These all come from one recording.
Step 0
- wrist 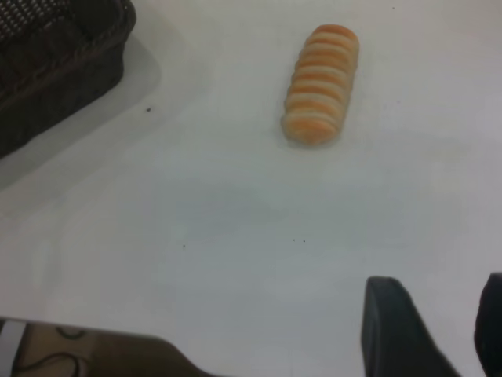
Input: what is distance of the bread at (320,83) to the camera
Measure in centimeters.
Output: 48.0
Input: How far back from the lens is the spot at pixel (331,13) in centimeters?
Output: 57.8
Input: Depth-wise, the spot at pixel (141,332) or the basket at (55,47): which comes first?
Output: spot at pixel (141,332)
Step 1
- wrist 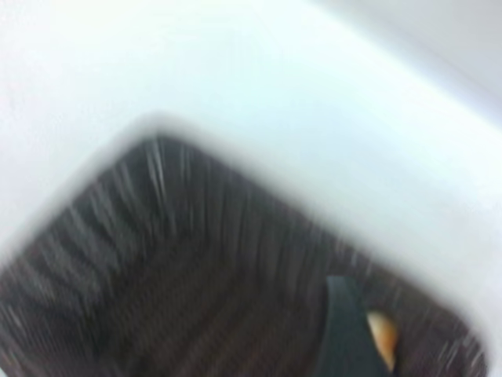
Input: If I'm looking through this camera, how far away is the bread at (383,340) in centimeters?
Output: 33.6
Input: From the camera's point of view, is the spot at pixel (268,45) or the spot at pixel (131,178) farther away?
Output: spot at pixel (268,45)
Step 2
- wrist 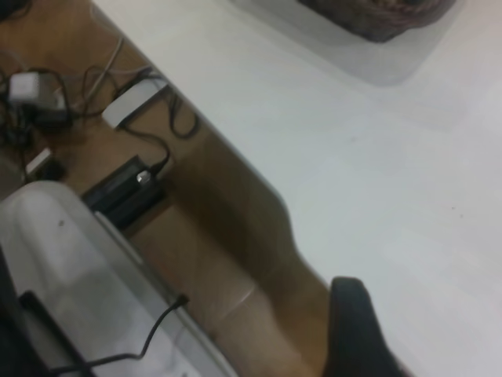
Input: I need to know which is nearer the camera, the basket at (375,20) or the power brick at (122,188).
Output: basket
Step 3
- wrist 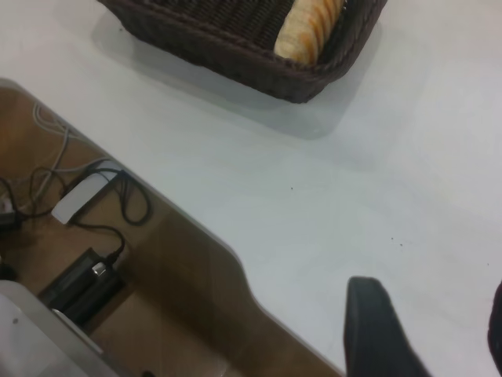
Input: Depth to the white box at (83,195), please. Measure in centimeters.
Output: 138.2
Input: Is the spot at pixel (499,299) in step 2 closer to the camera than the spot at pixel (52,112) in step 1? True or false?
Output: true
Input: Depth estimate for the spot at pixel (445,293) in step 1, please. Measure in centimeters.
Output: 40.4
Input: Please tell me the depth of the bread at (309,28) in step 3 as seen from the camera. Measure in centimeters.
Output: 45.9
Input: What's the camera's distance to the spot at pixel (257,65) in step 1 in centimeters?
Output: 52.7
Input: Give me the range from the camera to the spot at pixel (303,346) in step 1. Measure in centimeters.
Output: 37.2
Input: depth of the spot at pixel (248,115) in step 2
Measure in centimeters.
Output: 44.9
